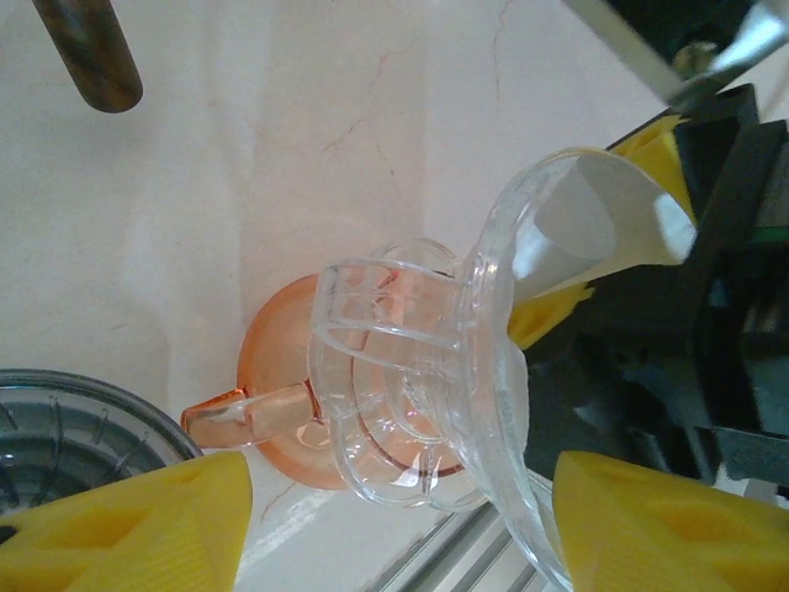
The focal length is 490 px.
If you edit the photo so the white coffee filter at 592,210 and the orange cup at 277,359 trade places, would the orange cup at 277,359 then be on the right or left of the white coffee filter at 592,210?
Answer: right
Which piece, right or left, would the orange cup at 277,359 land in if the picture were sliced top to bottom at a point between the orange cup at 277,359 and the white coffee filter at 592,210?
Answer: left
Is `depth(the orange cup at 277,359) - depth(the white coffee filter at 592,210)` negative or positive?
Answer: positive
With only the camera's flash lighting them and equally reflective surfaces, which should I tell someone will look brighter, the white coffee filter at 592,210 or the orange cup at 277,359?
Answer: the white coffee filter
